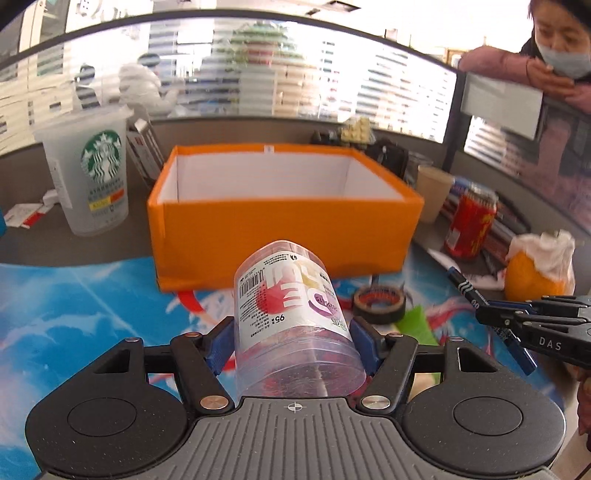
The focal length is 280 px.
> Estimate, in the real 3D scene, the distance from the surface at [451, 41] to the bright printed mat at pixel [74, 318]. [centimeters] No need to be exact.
565 cm
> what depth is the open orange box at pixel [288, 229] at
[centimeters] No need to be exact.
25 cm
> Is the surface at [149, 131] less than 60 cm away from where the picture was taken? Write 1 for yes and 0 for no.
1
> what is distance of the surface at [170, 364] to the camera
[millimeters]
85 mm
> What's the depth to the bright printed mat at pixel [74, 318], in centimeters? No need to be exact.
21 cm
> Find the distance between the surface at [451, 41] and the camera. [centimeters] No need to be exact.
315 cm
